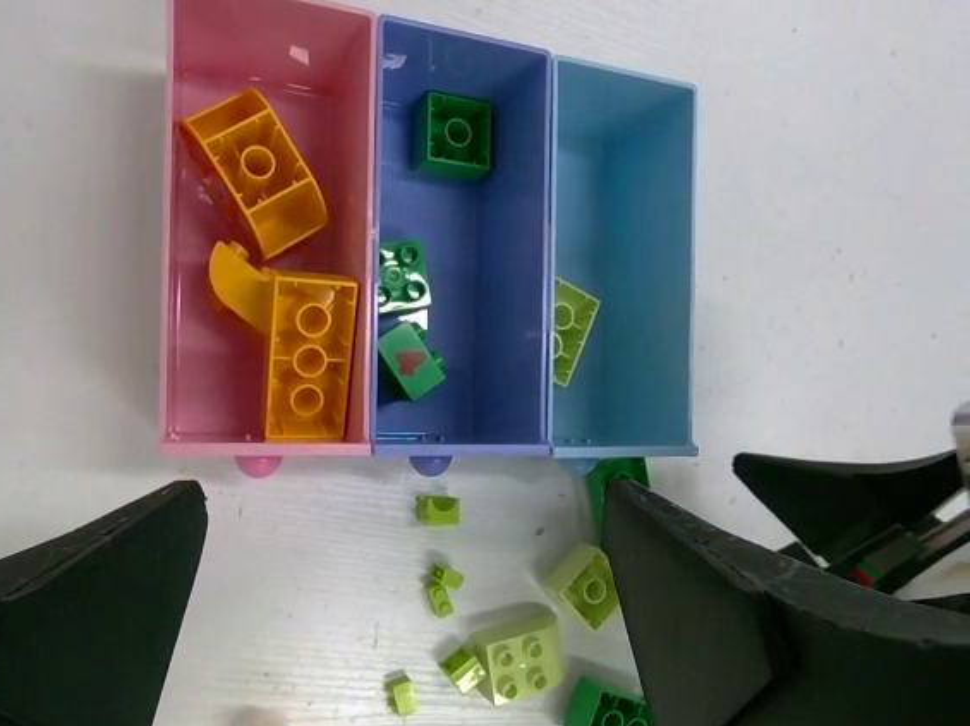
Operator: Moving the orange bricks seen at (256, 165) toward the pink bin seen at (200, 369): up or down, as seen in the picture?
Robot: down
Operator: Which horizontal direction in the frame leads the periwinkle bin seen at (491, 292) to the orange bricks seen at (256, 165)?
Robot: left
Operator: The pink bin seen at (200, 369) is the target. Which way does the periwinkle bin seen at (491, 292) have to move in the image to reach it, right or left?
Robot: left
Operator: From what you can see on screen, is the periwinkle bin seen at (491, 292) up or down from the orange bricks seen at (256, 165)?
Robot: down
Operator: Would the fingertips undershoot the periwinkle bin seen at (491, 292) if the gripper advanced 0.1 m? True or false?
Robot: True
